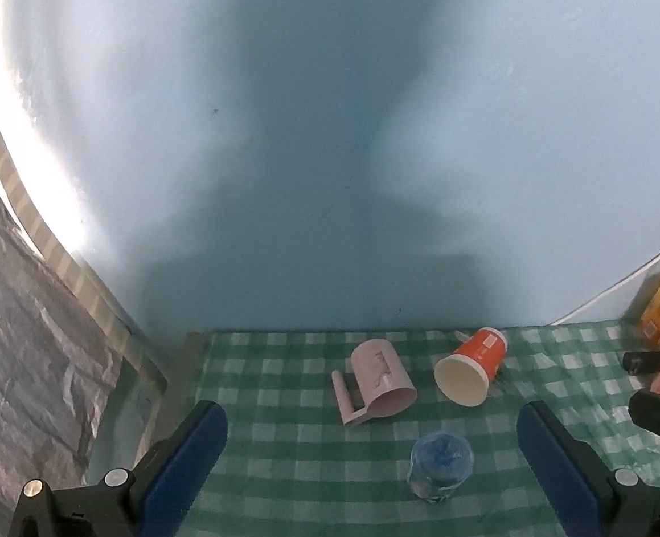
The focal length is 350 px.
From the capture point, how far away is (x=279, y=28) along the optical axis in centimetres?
30.9

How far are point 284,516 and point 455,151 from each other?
1.662 feet

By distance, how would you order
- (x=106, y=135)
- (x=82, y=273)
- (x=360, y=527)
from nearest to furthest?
(x=360, y=527), (x=106, y=135), (x=82, y=273)

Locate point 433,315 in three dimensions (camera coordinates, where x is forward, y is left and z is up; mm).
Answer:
(560, -171, -77)

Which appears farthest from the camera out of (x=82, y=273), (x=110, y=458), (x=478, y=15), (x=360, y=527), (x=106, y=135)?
(x=110, y=458)

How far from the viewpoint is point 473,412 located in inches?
17.75

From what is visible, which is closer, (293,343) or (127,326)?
(293,343)

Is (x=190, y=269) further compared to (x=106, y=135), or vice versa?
(x=190, y=269)

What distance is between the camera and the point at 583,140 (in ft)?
1.101

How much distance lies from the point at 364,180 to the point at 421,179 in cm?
7.0

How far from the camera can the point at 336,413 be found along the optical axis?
0.481 metres

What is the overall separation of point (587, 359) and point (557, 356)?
63mm

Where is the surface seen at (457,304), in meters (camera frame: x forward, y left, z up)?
(0.540, -0.207, -0.057)

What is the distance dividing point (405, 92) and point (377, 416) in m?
0.420

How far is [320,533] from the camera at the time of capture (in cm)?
34.7

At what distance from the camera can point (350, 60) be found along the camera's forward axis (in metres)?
0.328

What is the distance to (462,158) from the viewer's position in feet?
1.264

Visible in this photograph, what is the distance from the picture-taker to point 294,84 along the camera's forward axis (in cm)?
35.1

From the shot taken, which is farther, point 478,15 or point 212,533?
point 212,533

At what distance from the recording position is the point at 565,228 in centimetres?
42.3

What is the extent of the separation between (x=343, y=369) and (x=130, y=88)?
518 mm

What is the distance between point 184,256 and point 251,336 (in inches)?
7.45

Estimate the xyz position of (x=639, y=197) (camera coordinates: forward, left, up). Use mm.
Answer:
(362, -453, 121)
